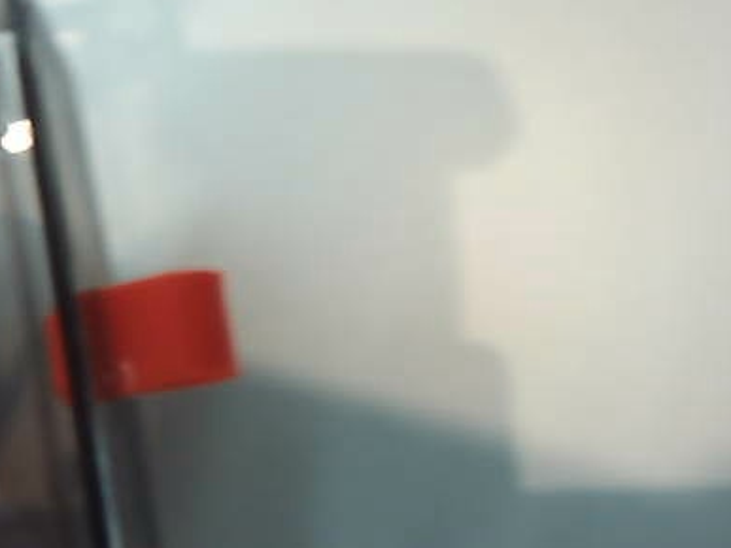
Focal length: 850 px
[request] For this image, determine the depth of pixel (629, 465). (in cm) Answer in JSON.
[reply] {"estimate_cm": 18.5}
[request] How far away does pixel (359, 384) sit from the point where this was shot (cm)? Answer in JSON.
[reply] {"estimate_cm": 18.6}
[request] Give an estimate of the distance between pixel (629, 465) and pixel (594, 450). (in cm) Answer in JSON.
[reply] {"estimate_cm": 0.8}
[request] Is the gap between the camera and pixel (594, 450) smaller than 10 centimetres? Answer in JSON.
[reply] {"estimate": false}
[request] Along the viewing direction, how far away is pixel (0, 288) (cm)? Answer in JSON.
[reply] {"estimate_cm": 18.7}
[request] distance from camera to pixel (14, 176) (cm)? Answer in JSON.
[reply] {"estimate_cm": 19.2}
